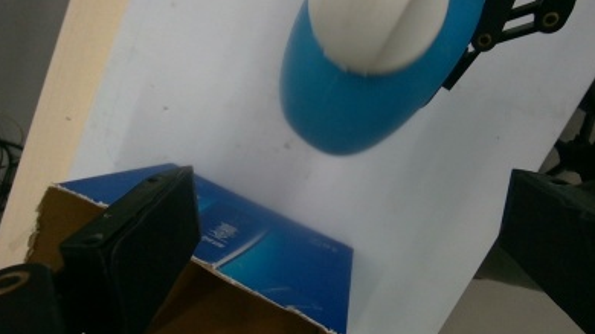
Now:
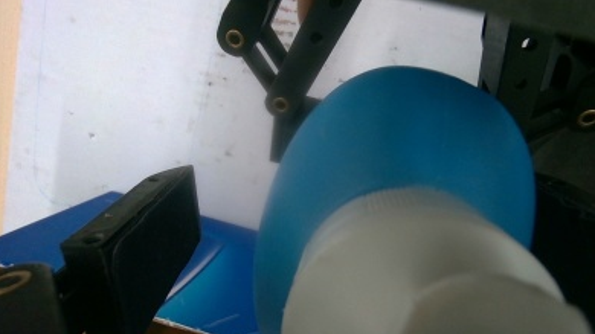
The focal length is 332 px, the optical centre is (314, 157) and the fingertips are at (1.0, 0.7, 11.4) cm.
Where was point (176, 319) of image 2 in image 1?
[237, 278]
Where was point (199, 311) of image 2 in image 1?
[255, 277]
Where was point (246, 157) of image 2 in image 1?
[303, 153]
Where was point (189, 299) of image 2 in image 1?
[247, 265]
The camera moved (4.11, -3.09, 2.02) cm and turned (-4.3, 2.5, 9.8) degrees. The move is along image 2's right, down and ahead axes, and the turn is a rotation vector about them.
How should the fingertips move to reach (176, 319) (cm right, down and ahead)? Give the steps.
In image 1: (237, 278)
Lens distortion: small
Corrected for the turn = (237, 278) rotated by (4.3, -2.5, -9.8) degrees = (243, 264)
Disparity in x = 243 - 176 = 67 px
Pixels from centre = 243 - 314 = -71 px
Depth = (focal length * move right - pixels from centre * move ahead) / disparity = (332 * 4.11 - (-71) * 2.02) / 67 = (1364.52 - (-143.42)) / 67 = 1507.94 / 67 = 22.5 cm
Right of the camera = (x - centre x) * depth / focal length = (176 - 314) * 22.5 / 332 = -9.4 cm
Down from the camera = (y - centre y) * depth / focal length = (319 - 157) * 22.5 / 332 = 11.0 cm
From the fingertips = (right, down, depth) - fingertips = (-9.4, 11.0, 22.5) - (1.0, 0.7, 11.4) = (-10.4, 10.3, 11.1) cm
Is that point where the fingertips would close? no
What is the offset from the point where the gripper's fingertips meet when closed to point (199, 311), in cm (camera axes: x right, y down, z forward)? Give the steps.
In image 1: (255, 277)
Lens distortion: small
Corrected for the turn = (255, 277) rotated by (4.3, -2.5, -9.8) degrees = (261, 260)
Disparity in x = 261 - 199 = 62 px
Pixels from centre = 261 - 314 = -53 px
Depth = (focal length * move right - pixels from centre * move ahead) / disparity = (332 * 4.11 - (-53) * 2.02) / 62 = (1364.52 - (-107.06)) / 62 = 1471.58 / 62 = 23.7 cm
Right of the camera = (x - centre x) * depth / focal length = (199 - 314) * 23.7 / 332 = -8.2 cm
Down from the camera = (y - centre y) * depth / focal length = (311 - 157) * 23.7 / 332 = 11.0 cm
From the fingertips = (right, down, depth) - fingertips = (-8.2, 11.0, 23.7) - (1.0, 0.7, 11.4) = (-9.2, 10.3, 12.3) cm
Is that point where the fingertips would close? no
